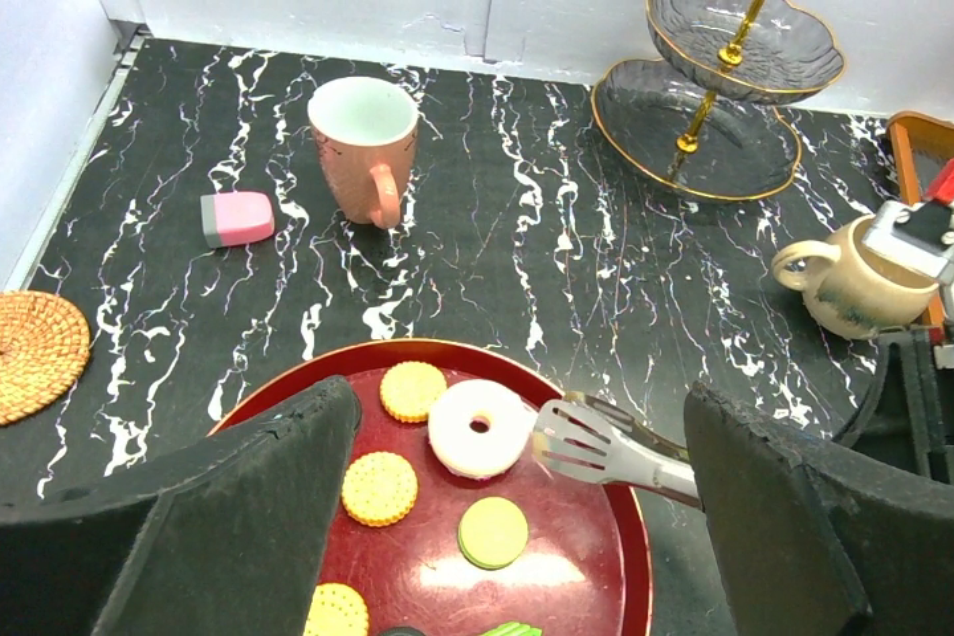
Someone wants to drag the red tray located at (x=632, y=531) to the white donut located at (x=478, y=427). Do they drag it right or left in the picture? left
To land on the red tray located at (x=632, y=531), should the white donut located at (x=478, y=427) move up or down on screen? down
